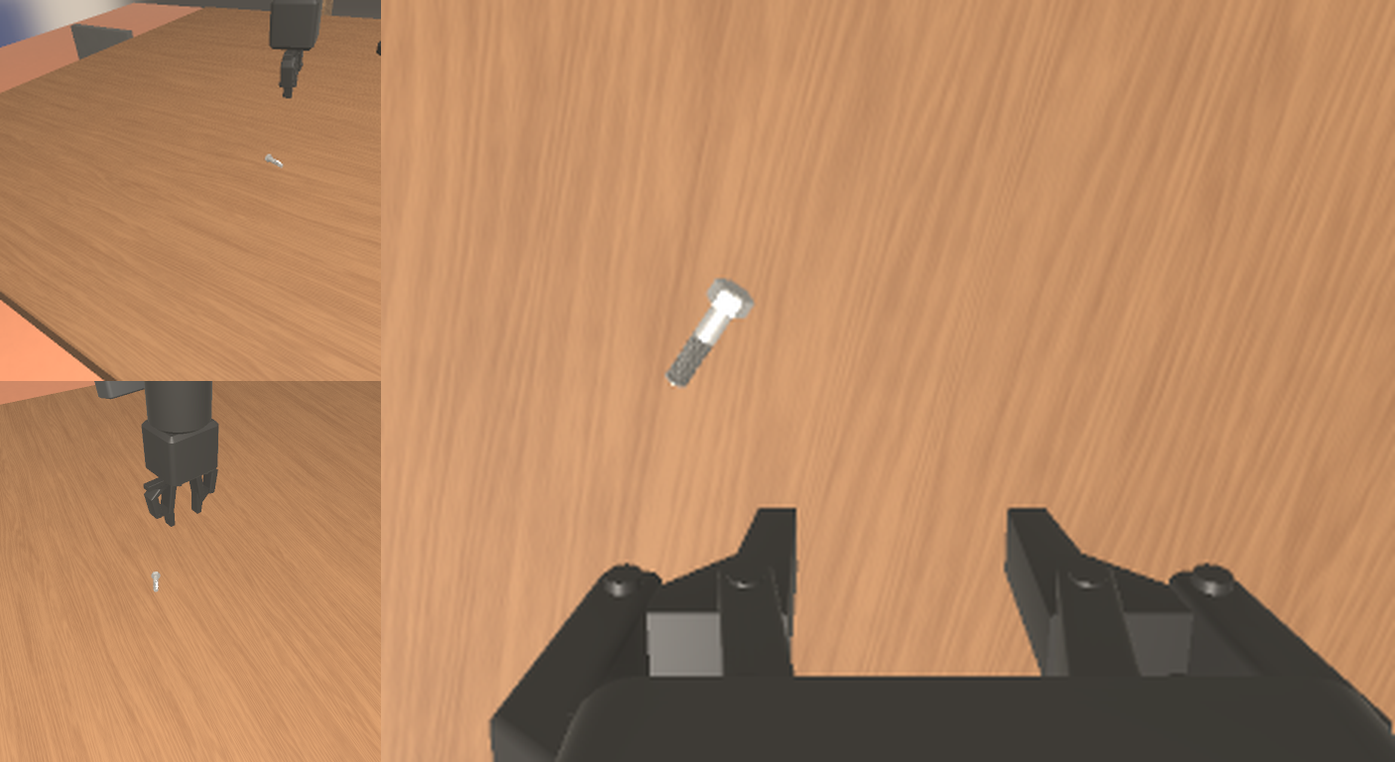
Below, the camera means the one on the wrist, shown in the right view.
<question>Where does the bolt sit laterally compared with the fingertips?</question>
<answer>Left by 3.9 cm.</answer>
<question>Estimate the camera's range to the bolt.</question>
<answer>20.9 cm.</answer>
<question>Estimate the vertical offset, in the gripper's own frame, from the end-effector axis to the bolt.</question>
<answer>Up by 0.9 cm.</answer>
